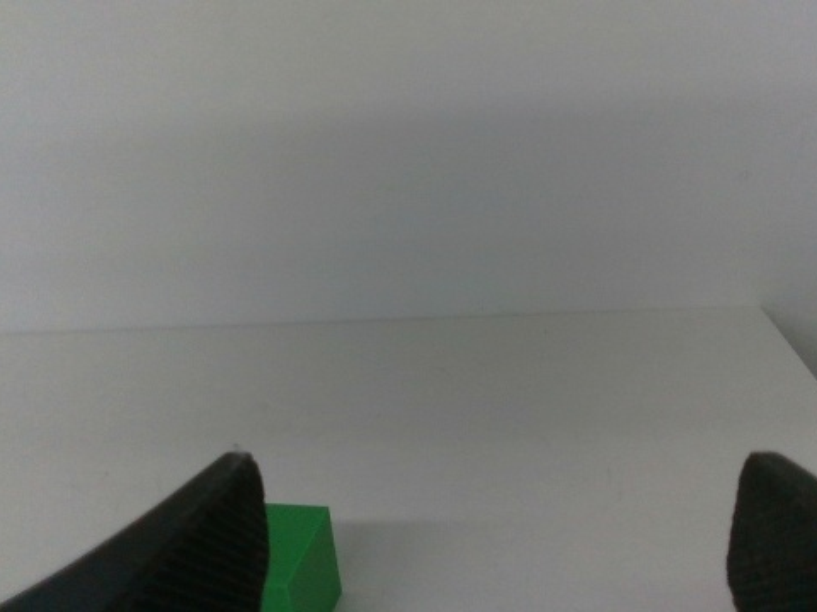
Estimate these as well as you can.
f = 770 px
How far ahead, along the approach direction, is the green cube at (297, 558) from the gripper fingers in inches? Just the number.
6.6

To get the green cube at (297, 558) straight ahead of the gripper, up or down in its camera view?
down

Checking alignment with the green cube at (297, 558): does the arm go left or right?
left

